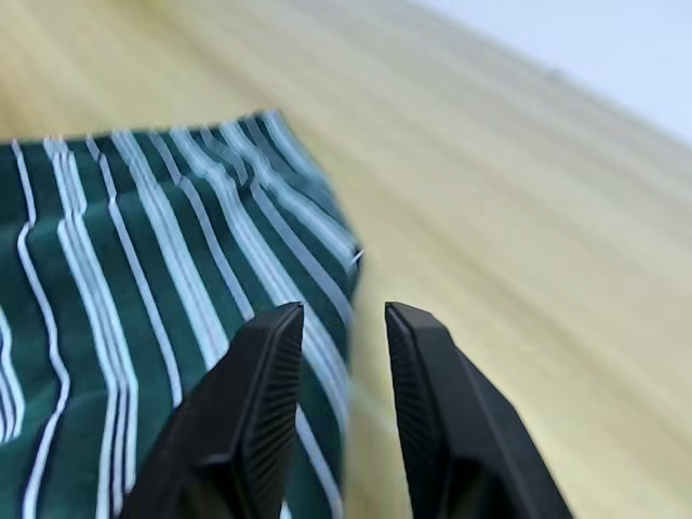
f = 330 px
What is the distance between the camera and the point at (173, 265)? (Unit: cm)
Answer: about 16.6 cm
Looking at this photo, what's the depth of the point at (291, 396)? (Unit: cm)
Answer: about 8.0 cm
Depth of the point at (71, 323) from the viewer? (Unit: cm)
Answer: about 14.2 cm
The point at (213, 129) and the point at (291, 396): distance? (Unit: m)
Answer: about 0.233 m
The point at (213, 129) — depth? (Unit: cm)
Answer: about 24.6 cm
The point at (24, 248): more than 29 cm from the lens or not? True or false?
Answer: false
